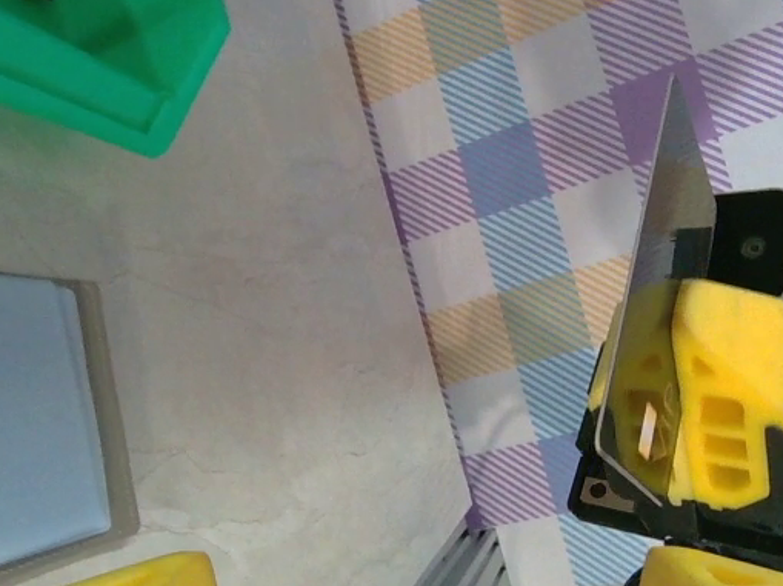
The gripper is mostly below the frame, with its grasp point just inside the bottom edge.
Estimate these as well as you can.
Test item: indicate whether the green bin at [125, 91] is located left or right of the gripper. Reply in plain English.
The green bin at [125, 91] lies to the gripper's left.

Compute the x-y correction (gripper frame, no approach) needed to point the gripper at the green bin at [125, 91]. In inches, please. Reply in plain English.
The sideways and vertical offset from the gripper's axis to the green bin at [125, 91] is 4.7 inches to the left and 2.4 inches up.

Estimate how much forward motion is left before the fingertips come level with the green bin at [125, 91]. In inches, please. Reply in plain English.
For the fingertips to be even with the green bin at [125, 91], the arm must advance 7.7 inches.

